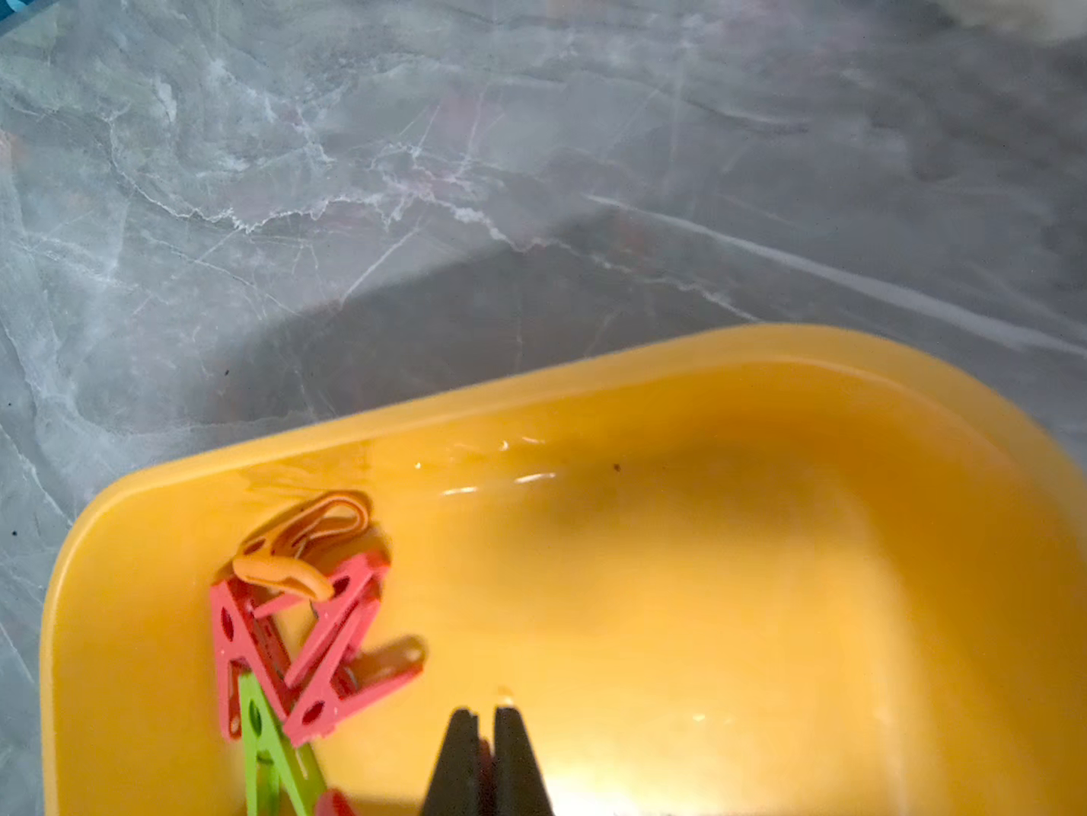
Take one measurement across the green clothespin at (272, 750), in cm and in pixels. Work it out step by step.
Real span ≈ 2.4 cm
Endpoints: (244, 753), (310, 748)
Apparent span = √((310 - 244)² + (753 - 748)²) = 66 px
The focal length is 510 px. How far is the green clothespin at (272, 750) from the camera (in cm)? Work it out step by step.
Depth = focal length · real span / apparent span = 510 · 2.4 / 66 = 18.5 cm
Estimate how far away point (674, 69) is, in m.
0.162
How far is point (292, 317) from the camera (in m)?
0.209
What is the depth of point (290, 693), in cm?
18.9
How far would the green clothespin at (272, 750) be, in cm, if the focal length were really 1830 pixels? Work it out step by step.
Depth = focal length · real span / apparent span = 1830 · 2.4 / 66 = 66.5 cm
